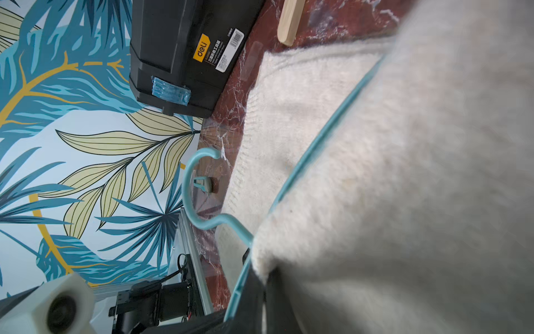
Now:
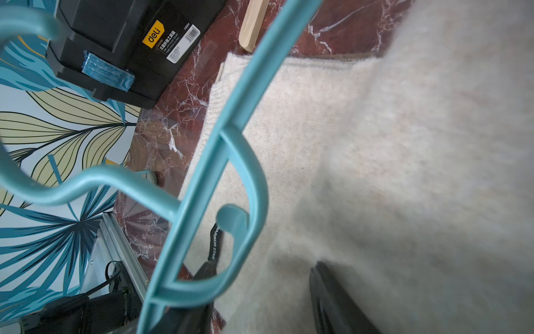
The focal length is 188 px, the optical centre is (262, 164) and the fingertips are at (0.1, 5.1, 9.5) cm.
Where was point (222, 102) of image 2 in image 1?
[257, 110]
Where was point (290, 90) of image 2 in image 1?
[330, 92]
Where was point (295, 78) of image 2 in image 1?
[337, 74]
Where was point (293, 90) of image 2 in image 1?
[334, 92]
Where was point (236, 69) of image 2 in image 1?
[271, 71]
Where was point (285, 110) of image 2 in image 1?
[323, 119]
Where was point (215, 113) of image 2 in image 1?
[251, 123]
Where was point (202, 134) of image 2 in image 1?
[240, 146]
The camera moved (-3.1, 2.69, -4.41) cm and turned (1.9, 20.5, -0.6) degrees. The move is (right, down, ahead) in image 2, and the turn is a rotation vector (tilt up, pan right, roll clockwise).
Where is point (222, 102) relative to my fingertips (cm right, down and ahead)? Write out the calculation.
In image 1: (257, 110)
Lens distortion: small
With the camera's turn undone = (257, 110) rotated by (-1.9, -20.5, 0.6) degrees = (187, 112)
Parallax in x = 187 - 222 = -35 px
Pixels from centre = 187 - 262 = -75 px
Depth = (focal length * move right - pixels from centre * move ahead) / parallax = (188 * (-3.1) - (-75) * (-4.41)) / (-35) = (-582.8 - 330.75) / (-35) = -913.55 / (-35) = 26.1 cm
Right of the camera: about -5.6 cm
Down from the camera: about -8.1 cm
Offset = (right, down, depth) - fingertips = (-5.6, -8.1, 26.1) - (0.1, 5.1, 9.5) = (-5.7, -13.2, 16.6) cm
Would the fingertips close on that exact spot? no
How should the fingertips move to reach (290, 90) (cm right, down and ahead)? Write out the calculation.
In image 1: (330, 92)
Lens distortion: small
With the camera's turn undone = (330, 92) rotated by (-1.9, -20.5, 0.6) degrees = (260, 103)
Parallax in x = 260 - 290 = -30 px
Pixels from centre = 260 - 262 = -2 px
Depth = (focal length * move right - pixels from centre * move ahead) / parallax = (188 * (-3.1) - (-2) * (-4.41)) / (-30) = (-582.8 - 8.82) / (-30) = -591.62 / (-30) = 19.7 cm
Right of the camera: about 2.9 cm
Down from the camera: about -7.3 cm
Offset = (right, down, depth) - fingertips = (2.9, -7.3, 19.7) - (0.1, 5.1, 9.5) = (2.8, -12.4, 10.2) cm
Would the fingertips close on that exact spot? no
